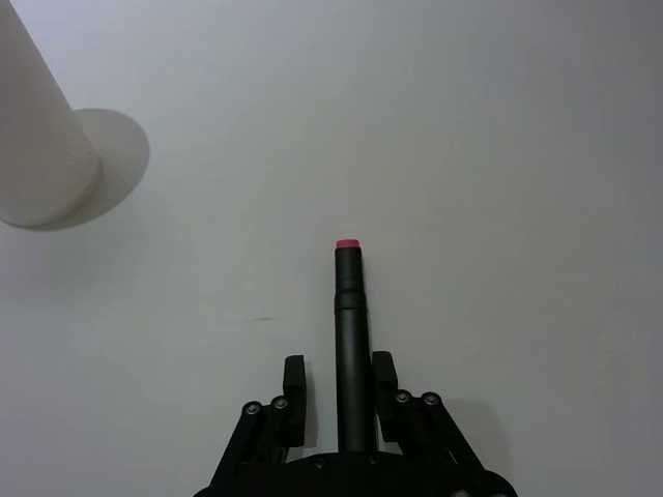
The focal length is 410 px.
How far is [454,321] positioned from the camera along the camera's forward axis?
235mm

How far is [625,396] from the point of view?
0.725 feet

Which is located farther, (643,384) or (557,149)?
(557,149)

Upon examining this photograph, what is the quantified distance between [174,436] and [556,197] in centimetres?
27.3

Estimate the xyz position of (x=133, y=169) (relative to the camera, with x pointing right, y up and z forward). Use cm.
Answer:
(-13.4, 5.5, 27.8)

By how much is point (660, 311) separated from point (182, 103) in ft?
1.13

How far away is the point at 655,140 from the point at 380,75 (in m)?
0.20

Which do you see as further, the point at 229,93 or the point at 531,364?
the point at 229,93

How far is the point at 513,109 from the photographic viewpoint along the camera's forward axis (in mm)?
304

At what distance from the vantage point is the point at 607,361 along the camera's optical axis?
0.23 m

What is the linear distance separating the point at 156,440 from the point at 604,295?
0.871ft

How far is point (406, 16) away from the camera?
345 mm

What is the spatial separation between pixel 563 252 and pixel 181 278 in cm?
23.7

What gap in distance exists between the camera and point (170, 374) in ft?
0.73

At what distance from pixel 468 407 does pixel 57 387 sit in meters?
0.22

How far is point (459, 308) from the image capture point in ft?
0.78

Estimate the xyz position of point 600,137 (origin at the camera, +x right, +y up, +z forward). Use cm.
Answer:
(19.6, 8.1, 29.3)

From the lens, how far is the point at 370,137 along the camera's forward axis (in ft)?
0.96

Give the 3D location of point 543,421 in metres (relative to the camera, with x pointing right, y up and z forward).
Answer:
(0.114, -0.092, 0.215)

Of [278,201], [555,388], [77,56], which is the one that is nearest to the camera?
[555,388]

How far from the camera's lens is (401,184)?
0.28 m

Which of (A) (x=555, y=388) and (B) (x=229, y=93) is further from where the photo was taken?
(B) (x=229, y=93)

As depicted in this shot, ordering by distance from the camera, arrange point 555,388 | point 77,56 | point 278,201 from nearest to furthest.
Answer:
point 555,388 → point 278,201 → point 77,56
